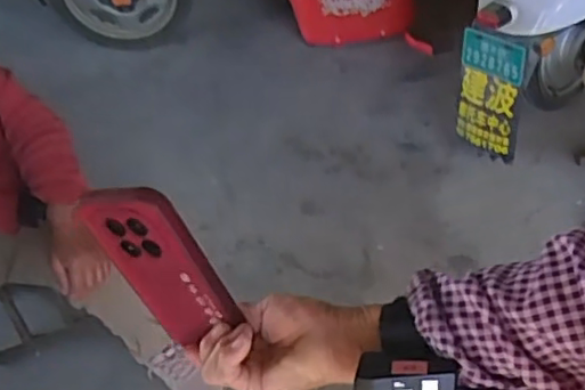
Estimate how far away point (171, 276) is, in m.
0.522
